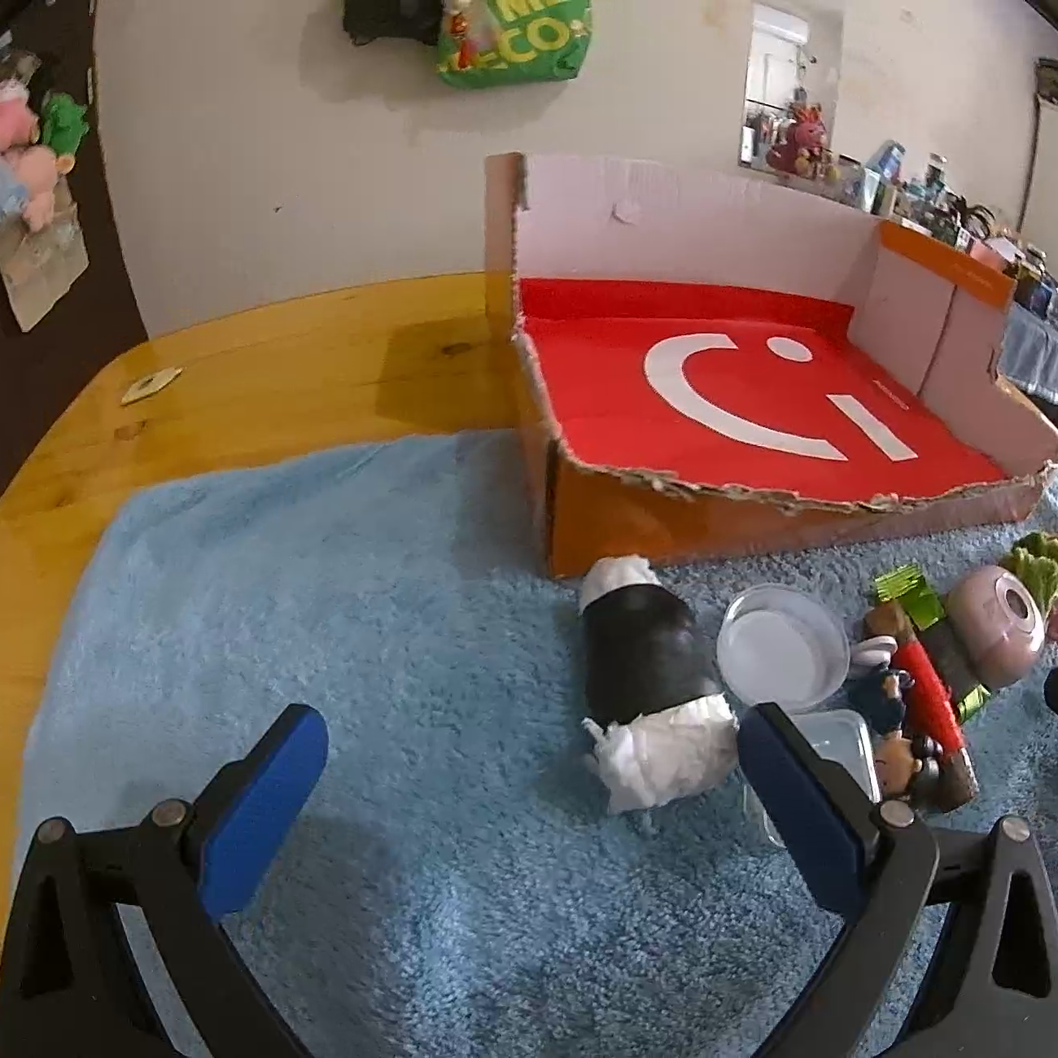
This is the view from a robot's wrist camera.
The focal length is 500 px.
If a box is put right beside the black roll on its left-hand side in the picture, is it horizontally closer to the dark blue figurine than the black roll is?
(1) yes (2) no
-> (2) no
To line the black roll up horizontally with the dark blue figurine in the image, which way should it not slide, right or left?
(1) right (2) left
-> (2) left
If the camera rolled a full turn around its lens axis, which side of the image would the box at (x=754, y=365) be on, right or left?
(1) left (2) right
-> (2) right
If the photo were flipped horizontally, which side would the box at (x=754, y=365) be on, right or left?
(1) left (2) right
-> (1) left
